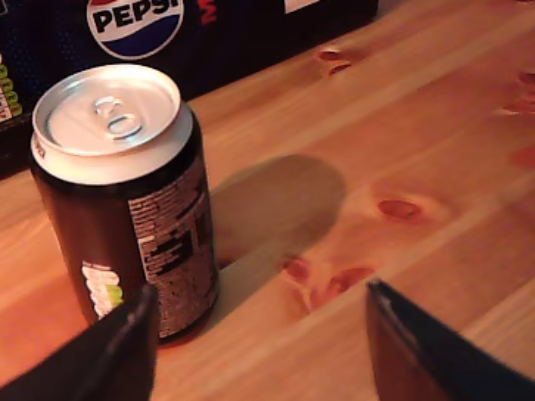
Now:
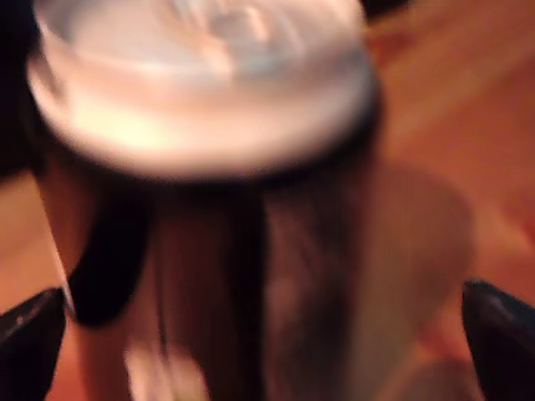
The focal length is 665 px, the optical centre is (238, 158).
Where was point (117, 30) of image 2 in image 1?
[72, 116]
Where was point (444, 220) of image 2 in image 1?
[330, 195]
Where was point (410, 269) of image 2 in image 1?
[295, 225]
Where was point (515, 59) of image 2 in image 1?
[434, 74]
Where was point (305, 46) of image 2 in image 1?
[147, 128]
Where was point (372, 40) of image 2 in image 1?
[332, 55]
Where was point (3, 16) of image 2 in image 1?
[55, 58]
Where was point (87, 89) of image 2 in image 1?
[54, 145]
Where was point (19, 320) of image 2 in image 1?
on the gripper
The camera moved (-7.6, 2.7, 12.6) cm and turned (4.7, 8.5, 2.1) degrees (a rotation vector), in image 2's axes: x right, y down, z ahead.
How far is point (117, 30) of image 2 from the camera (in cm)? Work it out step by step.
In image 1: (72, 116)
Lens distortion: small
Without the rotation = (72, 116) rotated by (-4.7, -8.5, -2.1) degrees = (-38, 178)
Disparity in x = -38 - 117 = -155 px
Pixels from centre = -38 - 238 = -276 px
Depth = (focal length * move right - pixels from centre * move ahead) / disparity = (665 * (-7.6) - (-276) * 12.6) / (-155) = (-5054 - (-3477.6)) / (-155) = -1576.4 / (-155) = 10.2 cm
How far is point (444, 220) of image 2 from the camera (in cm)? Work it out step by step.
In image 1: (330, 195)
Lens distortion: small
Without the rotation = (330, 195) rotated by (-4.7, -8.5, -2.1) degrees = (233, 248)
Disparity in x = 233 - 444 = -211 px
Pixels from centre = 233 - 238 = -5 px
Depth = (focal length * move right - pixels from centre * move ahead) / disparity = (665 * (-7.6) - (-5) * 12.6) / (-211) = (-5054 - (-63)) / (-211) = -4991 / (-211) = 23.7 cm
